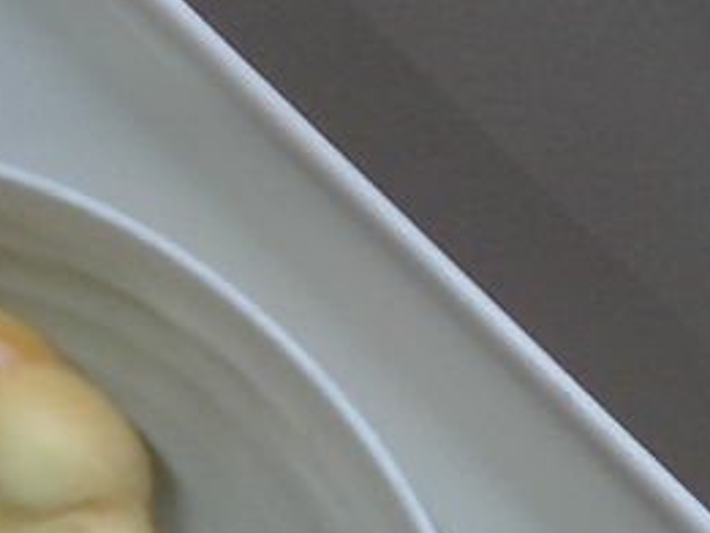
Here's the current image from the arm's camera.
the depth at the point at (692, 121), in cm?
18.5 centimeters.
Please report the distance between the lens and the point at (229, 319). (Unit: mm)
176 millimeters.
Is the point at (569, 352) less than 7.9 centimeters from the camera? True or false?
False.
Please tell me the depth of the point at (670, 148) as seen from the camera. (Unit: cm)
18.5 centimeters.
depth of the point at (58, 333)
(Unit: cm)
18.1 centimeters.
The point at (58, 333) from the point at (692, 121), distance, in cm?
9.7 centimeters.
